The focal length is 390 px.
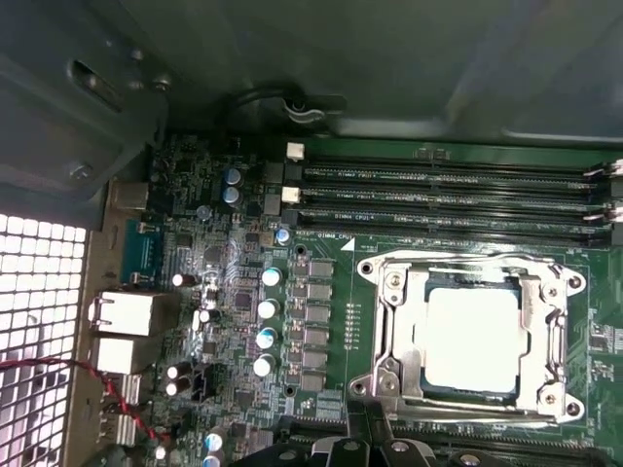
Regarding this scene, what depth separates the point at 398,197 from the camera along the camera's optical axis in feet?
0.591

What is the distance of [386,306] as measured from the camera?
176 mm

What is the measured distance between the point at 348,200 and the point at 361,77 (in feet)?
0.197

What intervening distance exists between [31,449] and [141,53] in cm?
15.5

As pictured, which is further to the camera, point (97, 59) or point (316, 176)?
point (316, 176)

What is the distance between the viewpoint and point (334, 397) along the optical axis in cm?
17.8

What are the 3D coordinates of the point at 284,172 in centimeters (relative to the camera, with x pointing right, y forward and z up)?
(-1.2, 17.6, 3.0)

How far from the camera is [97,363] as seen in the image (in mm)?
161

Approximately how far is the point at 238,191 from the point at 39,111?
0.089 m

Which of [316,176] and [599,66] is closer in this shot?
[599,66]

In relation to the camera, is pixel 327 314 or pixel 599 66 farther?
pixel 327 314

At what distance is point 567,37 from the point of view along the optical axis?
0.349 ft

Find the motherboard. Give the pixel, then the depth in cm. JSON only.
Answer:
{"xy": [242, 292], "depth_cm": 18.1}

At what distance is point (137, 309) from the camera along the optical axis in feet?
0.522

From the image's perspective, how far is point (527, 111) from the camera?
0.485ft

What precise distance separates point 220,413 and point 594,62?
197mm

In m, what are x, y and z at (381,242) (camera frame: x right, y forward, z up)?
(0.032, 0.180, -0.002)

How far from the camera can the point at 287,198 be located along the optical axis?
0.171 metres

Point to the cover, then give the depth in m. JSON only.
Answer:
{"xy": [469, 335], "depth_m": 0.172}
